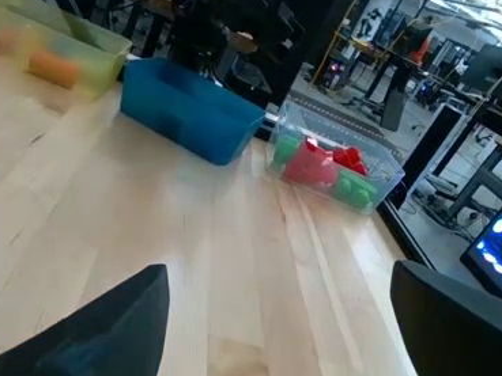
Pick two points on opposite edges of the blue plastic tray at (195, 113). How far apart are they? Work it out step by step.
Actual size ~ 18.2 cm
Opposite edges: (124, 75), (247, 141)
Apparent size = sqrt((247 - 124)**2 + (141 - 75)**2) = 140 px
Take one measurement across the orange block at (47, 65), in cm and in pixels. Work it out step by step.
Actual size ~ 6.3 cm
Opposite edges: (30, 58), (77, 78)
Apparent size = sqrt((77 - 30)**2 + (78 - 58)**2) = 51 px
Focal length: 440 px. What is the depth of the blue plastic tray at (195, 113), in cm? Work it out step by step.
Depth = focal length * actual size / apparent size = 440 * 18.2 / 140 = 57.2 cm
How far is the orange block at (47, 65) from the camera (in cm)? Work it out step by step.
Depth = focal length * actual size / apparent size = 440 * 6.3 / 51 = 54.4 cm
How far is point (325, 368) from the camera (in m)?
0.345
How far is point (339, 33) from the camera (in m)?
5.282
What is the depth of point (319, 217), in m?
0.589
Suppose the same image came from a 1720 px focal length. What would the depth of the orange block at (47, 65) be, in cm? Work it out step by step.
Depth = focal length * actual size / apparent size = 1720 * 6.3 / 51 = 212.5 cm
